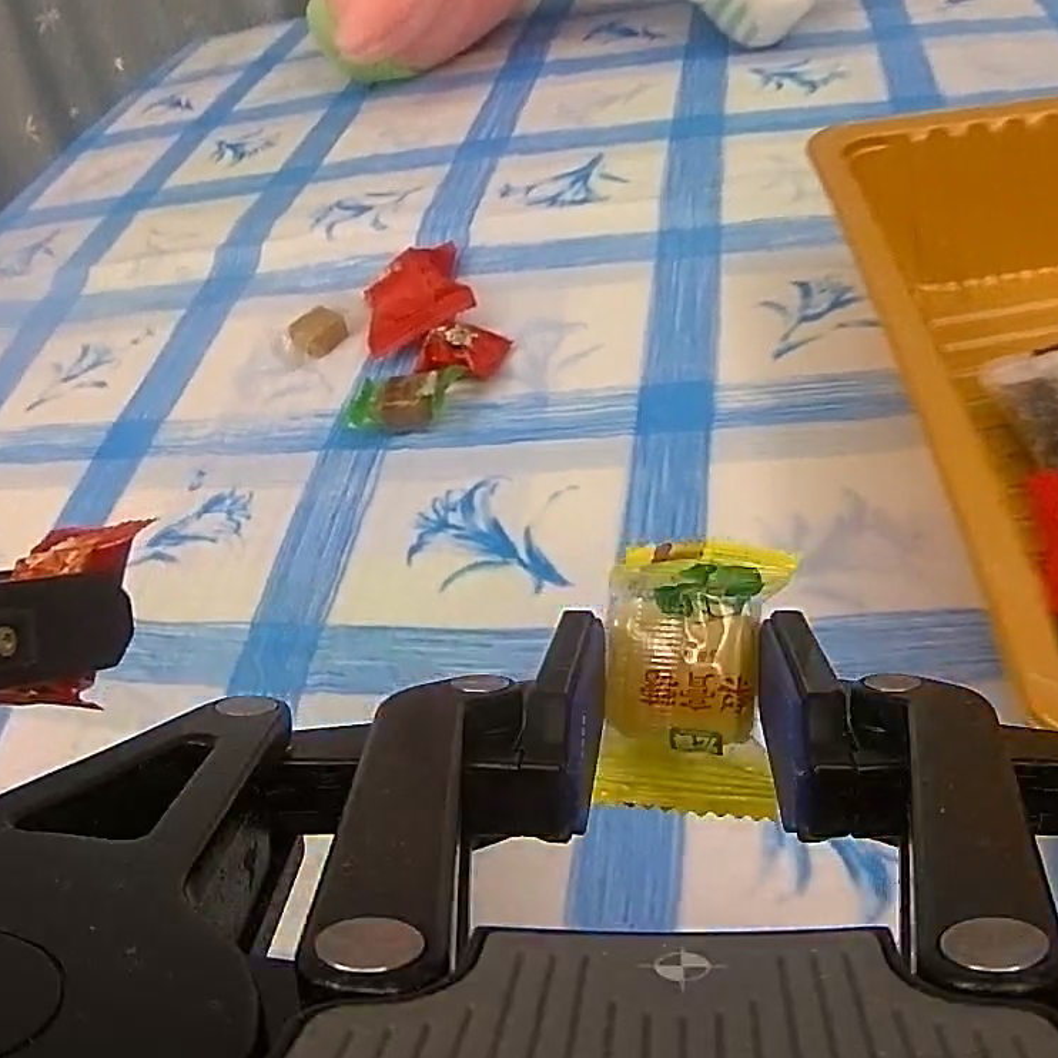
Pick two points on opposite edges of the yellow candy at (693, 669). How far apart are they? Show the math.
Physical size ≈ 3.7 cm
Edge pixels: (682, 813), (704, 540)
Size in pixels = sqrt((704 - 682)^2 + (813 - 540)^2) = 274 px
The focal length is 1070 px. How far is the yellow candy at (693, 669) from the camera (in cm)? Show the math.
Depth = focal length * physical size / size in pixels = 1070 * 3.7 / 274 = 14.4 cm
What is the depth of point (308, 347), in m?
0.43
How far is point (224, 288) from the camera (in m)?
0.49
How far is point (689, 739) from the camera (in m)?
0.13
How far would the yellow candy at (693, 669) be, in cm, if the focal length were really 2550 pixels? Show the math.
Depth = focal length * physical size / size in pixels = 2550 * 3.7 / 274 = 34.4 cm
